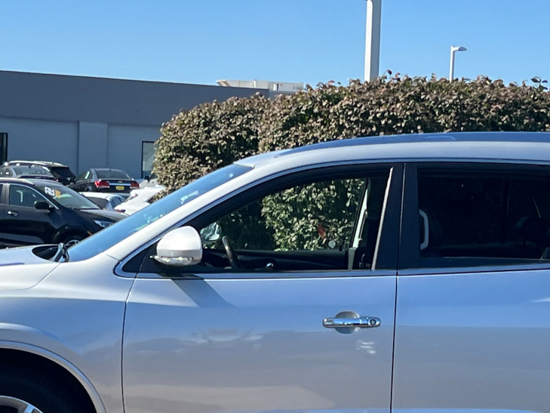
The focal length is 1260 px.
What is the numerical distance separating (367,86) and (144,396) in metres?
8.25

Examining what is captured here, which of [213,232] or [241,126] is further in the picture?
[241,126]

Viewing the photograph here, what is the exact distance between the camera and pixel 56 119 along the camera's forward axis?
62202mm

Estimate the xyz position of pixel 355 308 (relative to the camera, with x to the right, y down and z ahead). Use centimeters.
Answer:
(34, 43, 530)

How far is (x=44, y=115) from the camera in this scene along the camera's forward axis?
203 feet

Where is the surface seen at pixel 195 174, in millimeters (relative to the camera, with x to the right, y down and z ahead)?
(-976, -388, 15814)

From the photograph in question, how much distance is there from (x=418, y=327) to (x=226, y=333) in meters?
0.81

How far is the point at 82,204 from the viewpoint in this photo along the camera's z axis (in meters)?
24.9

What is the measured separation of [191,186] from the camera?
596cm

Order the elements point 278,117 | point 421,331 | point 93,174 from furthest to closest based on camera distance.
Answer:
point 93,174
point 278,117
point 421,331

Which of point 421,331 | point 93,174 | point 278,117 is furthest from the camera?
point 93,174

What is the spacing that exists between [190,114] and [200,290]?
36.0 ft

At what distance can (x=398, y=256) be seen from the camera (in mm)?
5432

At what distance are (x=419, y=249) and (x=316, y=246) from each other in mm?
484

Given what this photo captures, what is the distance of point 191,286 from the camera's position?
5.39m

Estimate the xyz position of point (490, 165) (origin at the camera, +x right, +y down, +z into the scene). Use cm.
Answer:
(95, -18, 559)

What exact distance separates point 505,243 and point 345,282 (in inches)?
28.6

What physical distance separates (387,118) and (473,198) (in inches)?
272

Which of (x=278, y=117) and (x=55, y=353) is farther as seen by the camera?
(x=278, y=117)

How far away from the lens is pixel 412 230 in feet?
18.0

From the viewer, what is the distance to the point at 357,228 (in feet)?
18.4

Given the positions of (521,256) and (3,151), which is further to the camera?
(3,151)

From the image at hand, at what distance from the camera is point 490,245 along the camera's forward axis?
545cm
